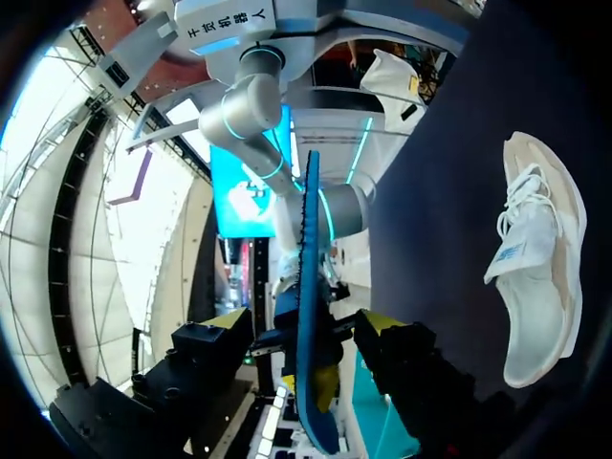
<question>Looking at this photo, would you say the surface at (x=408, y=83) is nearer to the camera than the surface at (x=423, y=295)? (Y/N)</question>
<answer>N</answer>
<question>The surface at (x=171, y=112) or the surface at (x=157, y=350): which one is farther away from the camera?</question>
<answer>the surface at (x=157, y=350)</answer>
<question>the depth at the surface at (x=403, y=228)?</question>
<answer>~2.0 feet</answer>
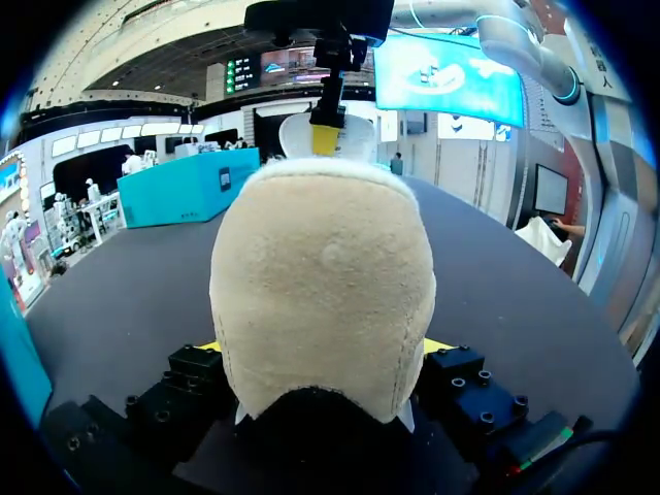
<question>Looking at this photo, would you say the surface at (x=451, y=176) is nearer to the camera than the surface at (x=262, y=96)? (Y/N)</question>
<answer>Y</answer>
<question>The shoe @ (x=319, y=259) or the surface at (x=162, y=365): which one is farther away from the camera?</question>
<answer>the surface at (x=162, y=365)</answer>
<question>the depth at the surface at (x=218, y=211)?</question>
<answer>~1.4 feet</answer>
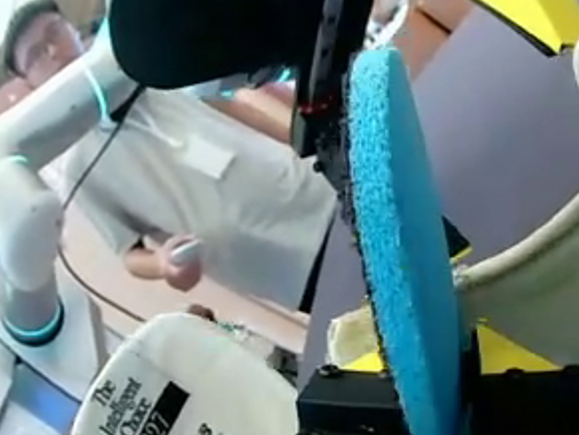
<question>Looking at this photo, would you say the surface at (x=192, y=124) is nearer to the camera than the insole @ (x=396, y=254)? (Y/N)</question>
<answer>N</answer>
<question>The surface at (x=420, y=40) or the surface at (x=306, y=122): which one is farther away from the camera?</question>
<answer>the surface at (x=420, y=40)</answer>
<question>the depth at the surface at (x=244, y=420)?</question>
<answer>~0.4 feet</answer>
